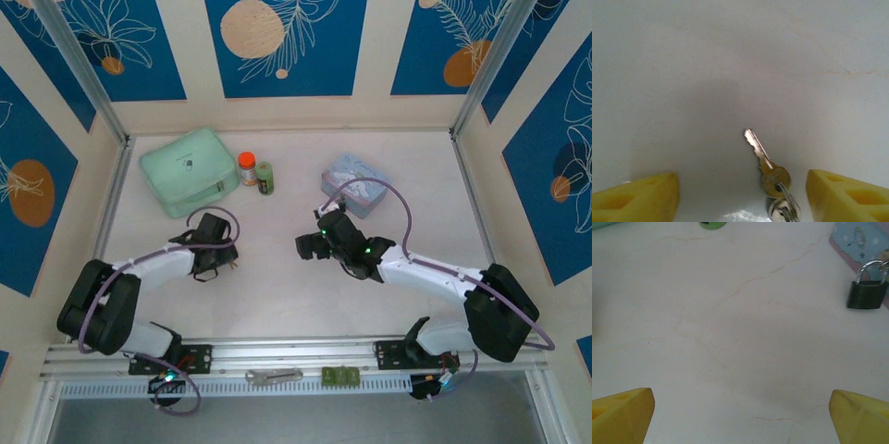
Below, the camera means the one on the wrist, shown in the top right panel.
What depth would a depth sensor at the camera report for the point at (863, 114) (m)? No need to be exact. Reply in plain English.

0.11 m, roughly.

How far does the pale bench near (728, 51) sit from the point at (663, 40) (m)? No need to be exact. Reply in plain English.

About 0.03 m.

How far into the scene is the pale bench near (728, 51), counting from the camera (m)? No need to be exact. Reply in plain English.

Maybe 0.09 m.

